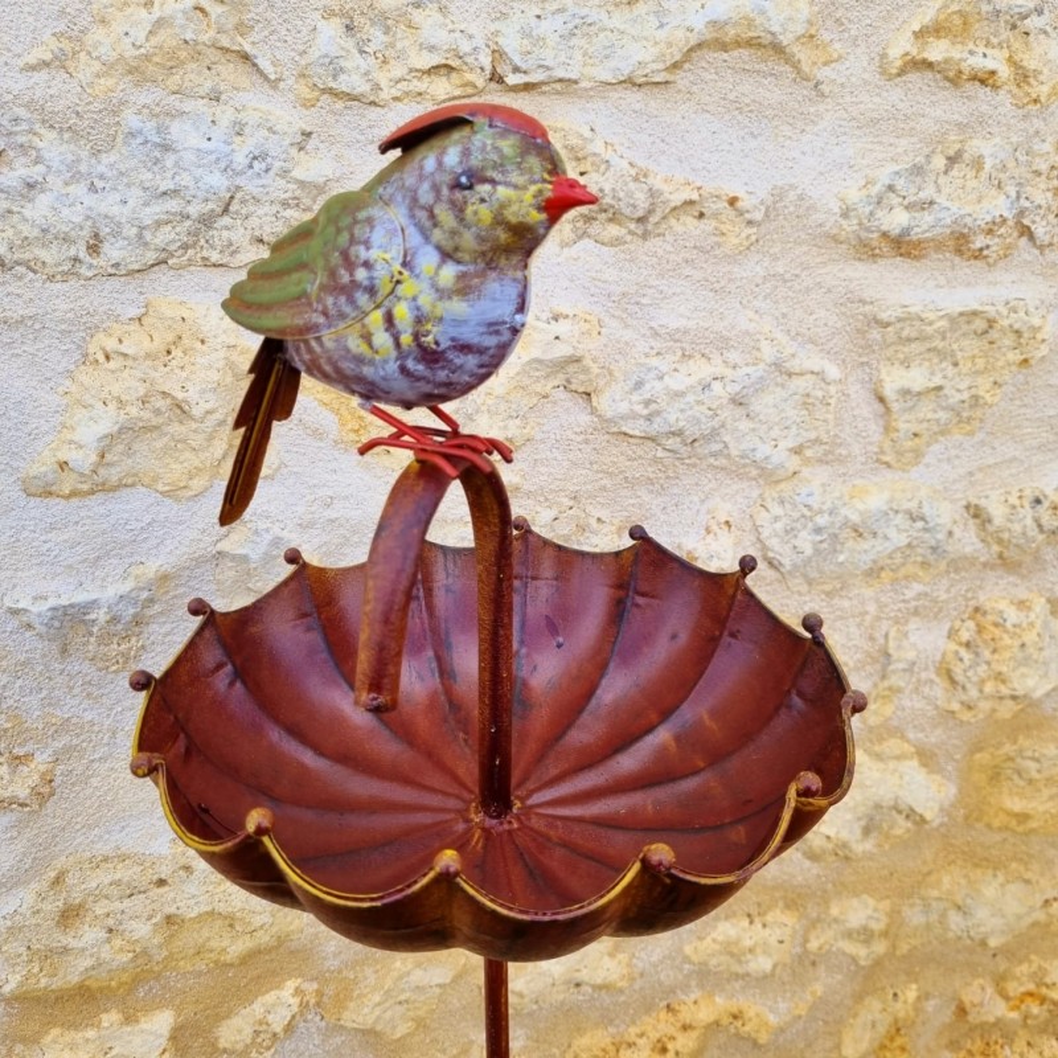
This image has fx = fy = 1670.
What is the distance between the camera and the spot at pixel column 366, row 263 in metres? Leave out the unit.
0.585

From where this photo was taken, how far away is the decorative metal bird in metres? Leave out the unit.
0.582

What's the depth to the spot at pixel column 209, row 265 in metres? Leave out the unit.
0.822

